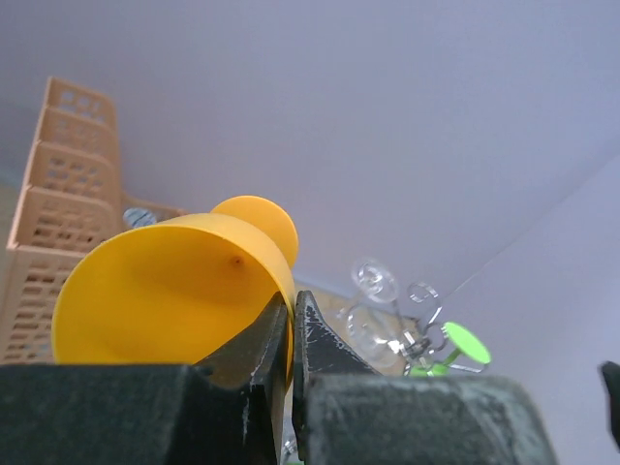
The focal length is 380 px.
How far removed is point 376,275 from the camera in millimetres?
489

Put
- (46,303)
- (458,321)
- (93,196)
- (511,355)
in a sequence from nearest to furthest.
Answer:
(46,303)
(93,196)
(511,355)
(458,321)

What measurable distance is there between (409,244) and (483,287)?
27.1cm

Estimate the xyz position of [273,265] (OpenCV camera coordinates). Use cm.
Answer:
(-1.5, 1.1, 13.6)

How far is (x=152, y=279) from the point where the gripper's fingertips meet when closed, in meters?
0.06

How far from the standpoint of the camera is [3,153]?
661mm

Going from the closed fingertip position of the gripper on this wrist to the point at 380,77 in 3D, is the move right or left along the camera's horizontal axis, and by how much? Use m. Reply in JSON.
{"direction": "right", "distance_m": 0.127}

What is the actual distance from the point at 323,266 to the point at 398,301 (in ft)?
0.97

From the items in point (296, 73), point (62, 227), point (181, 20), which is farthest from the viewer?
point (296, 73)

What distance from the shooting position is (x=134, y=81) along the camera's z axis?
2.044ft

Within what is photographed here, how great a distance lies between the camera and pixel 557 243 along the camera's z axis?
3.018 ft

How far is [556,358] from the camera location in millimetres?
827

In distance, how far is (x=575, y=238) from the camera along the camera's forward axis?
2.905 ft

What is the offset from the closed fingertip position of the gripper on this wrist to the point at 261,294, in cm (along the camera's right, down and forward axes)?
(-1.7, 0.3, 2.8)

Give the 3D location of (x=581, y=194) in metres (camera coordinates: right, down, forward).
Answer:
(0.653, -0.102, 0.912)

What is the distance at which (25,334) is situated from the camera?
0.40 meters

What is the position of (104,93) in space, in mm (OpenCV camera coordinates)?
(-354, -239, 627)

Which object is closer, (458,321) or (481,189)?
(481,189)

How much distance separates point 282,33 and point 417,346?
1.707 feet

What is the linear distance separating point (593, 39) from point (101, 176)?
869 millimetres

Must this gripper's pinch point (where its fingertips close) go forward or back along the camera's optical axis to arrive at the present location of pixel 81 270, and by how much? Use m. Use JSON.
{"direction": "back", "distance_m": 0.020}

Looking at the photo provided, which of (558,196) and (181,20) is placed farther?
(558,196)

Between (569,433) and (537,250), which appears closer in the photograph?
(569,433)

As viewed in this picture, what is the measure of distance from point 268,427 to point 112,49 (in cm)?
68.6

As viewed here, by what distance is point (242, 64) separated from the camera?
0.63 meters

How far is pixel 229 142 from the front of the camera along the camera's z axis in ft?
2.36
